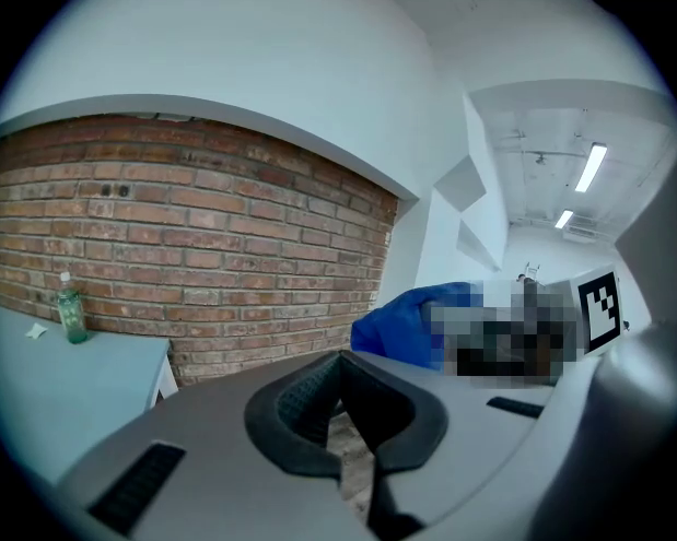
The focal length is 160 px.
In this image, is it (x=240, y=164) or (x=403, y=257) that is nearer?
(x=240, y=164)

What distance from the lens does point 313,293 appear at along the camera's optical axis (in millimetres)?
660

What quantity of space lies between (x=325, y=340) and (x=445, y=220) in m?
0.892

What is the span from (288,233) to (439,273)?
2.670 ft

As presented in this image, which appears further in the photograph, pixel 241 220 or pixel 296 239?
pixel 296 239

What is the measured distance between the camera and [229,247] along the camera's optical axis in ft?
1.497

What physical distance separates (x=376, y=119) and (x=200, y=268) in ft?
2.565

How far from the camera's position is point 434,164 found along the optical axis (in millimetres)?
641

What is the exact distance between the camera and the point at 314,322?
2.278 feet

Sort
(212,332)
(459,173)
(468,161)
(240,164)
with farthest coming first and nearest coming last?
(459,173)
(468,161)
(212,332)
(240,164)

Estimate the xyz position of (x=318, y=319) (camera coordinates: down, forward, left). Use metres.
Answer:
(0.216, 0.704, 0.087)

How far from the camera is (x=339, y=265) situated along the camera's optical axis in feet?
2.306

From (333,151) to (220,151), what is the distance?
350mm

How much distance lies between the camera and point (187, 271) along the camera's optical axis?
0.396 m

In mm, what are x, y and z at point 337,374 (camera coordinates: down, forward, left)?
(67, 96, 1)

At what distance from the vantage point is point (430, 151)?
649 mm

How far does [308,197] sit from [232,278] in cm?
38.1

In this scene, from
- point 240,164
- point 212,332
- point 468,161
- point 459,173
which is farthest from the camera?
point 459,173

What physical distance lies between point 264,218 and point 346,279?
424 mm

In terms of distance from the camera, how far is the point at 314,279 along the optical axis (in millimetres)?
650

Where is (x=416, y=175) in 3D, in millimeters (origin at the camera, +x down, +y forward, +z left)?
(-434, 649, -351)

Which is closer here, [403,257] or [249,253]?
[249,253]

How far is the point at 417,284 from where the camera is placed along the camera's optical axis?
737 mm
